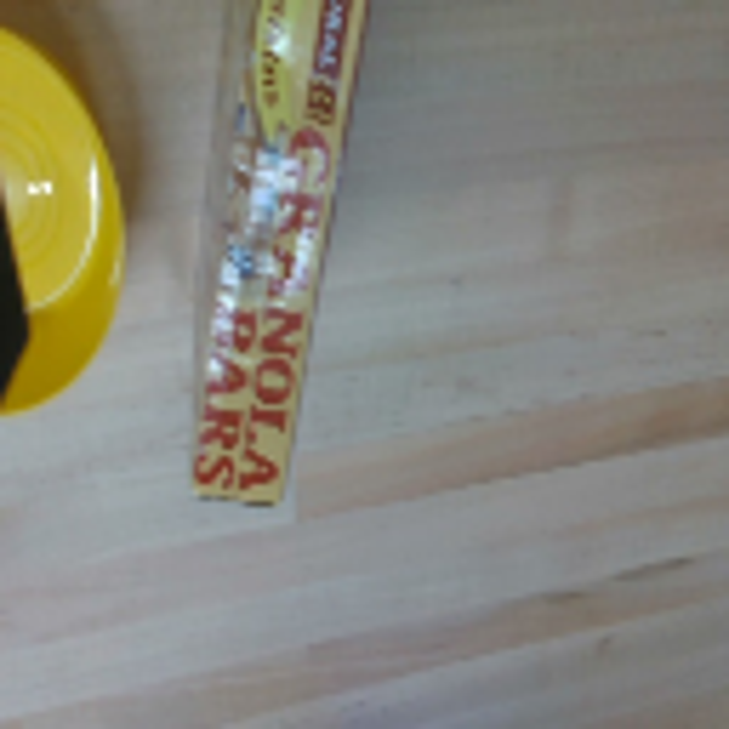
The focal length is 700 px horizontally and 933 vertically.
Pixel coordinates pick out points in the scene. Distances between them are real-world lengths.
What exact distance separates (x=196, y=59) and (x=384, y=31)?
89 millimetres

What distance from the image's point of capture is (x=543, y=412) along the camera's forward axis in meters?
0.434

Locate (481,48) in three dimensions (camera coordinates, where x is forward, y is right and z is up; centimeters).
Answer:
(35.2, 5.8, 11.7)

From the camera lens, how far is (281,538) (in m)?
0.420

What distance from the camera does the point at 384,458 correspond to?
16.46 inches

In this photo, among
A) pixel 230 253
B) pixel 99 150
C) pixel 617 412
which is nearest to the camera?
pixel 230 253

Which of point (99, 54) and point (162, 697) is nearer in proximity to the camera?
point (99, 54)

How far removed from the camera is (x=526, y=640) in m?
0.494

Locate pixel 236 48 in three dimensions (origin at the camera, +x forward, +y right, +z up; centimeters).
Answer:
(25.4, -4.6, 8.5)

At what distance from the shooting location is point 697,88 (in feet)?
1.266

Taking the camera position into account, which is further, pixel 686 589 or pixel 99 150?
pixel 686 589

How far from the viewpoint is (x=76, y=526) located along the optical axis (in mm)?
387

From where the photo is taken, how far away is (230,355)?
0.792 feet

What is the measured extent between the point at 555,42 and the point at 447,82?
58 millimetres

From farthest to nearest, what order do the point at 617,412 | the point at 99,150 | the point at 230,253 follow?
1. the point at 617,412
2. the point at 99,150
3. the point at 230,253

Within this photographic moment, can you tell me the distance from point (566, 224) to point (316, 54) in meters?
0.220

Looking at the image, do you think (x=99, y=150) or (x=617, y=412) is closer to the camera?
(x=99, y=150)

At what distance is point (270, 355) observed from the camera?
0.244 metres

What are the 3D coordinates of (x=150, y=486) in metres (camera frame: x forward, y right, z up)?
(0.390, -0.118, -0.051)

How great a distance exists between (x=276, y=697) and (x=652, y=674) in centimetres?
28.4

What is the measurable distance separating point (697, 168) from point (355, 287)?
0.202 meters

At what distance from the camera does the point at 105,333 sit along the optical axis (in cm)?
31.5
